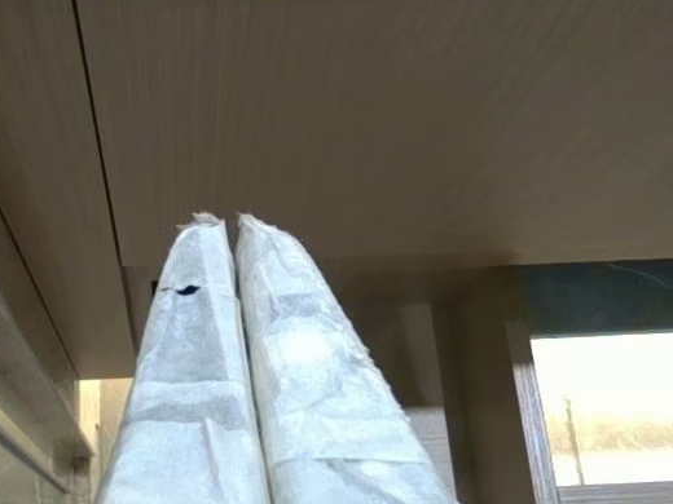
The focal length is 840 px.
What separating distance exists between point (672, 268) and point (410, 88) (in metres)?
0.61

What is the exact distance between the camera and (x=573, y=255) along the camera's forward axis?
0.61 metres

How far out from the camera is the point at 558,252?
0.60 metres

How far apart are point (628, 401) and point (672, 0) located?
1.848 feet

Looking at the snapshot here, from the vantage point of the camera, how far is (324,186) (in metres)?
0.45

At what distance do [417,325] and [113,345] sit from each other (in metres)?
0.28

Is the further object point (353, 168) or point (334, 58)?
point (353, 168)

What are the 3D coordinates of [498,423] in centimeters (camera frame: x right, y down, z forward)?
(12.1, 13.8, 69.3)

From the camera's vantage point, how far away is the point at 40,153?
36.8cm

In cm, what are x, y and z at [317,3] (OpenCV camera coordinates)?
(-0.9, -8.6, 30.0)

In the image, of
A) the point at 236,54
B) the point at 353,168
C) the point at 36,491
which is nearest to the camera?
the point at 236,54

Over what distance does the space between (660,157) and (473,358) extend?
1.030 feet

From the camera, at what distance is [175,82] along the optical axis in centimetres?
33.2

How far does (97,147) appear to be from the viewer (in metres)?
0.37

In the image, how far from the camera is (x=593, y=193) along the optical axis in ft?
1.65

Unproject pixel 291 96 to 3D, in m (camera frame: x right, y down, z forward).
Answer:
(-0.021, -0.064, 0.355)

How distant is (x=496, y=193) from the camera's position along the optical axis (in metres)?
0.48

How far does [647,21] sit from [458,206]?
0.17m

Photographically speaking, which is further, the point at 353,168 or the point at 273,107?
the point at 353,168

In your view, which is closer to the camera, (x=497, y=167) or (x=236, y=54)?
(x=236, y=54)

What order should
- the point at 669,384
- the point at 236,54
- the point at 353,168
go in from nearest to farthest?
1. the point at 236,54
2. the point at 353,168
3. the point at 669,384

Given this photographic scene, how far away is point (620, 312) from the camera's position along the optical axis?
87.0 cm

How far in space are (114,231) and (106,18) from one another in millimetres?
197
